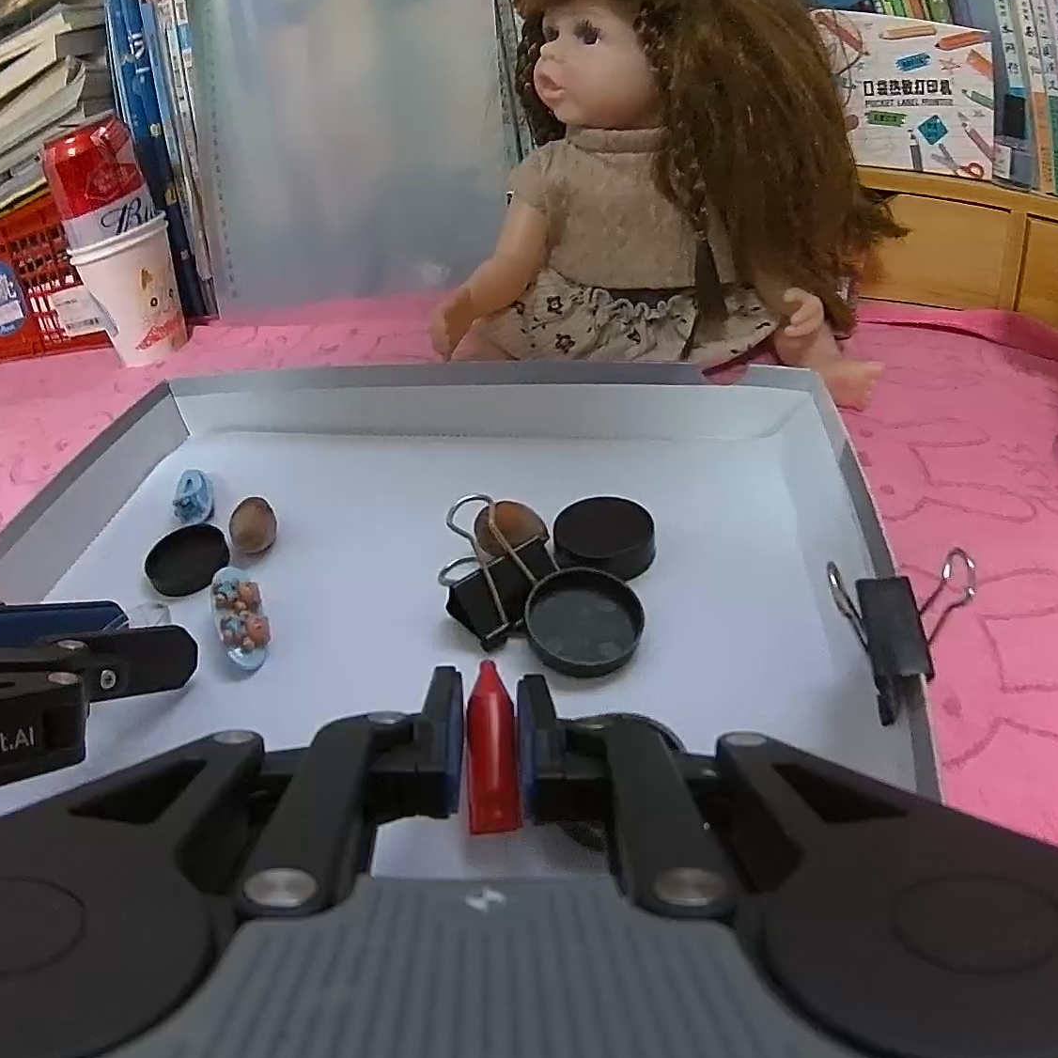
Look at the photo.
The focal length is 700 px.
If I crop a thin strip at a time from the right side, which of the black round cap at <598, 533> or the black binder clip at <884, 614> stays in the picture longer?

the black round cap

If the image were flipped left-to-right, on which side of the black binder clip would the black round cap at <598, 533> be, right or left?

right

Would a stick that only spans the distance from the camera to the black binder clip be long enough to touch the black round cap at <598, 533> from the camera?

no

From the camera's own point of view, is the doll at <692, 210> toward its left or right?

right

If a point cloud filter discards everything beyond a cutoff distance, which of the black binder clip or the black round cap at <598, 533> could survive while the other is cut?

the black binder clip

